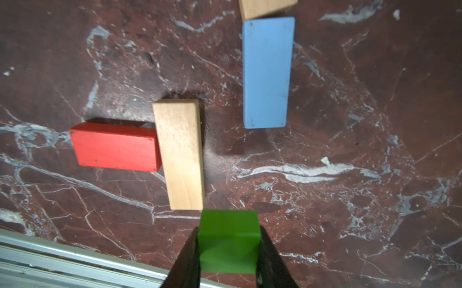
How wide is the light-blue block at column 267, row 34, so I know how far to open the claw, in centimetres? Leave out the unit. 2.9
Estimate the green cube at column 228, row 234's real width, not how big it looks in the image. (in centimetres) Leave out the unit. 3.0
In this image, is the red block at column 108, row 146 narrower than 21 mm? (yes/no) no
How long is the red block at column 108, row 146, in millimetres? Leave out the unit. 63
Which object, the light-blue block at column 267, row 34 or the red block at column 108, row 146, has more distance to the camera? red block
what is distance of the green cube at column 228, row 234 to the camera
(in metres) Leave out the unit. 0.078
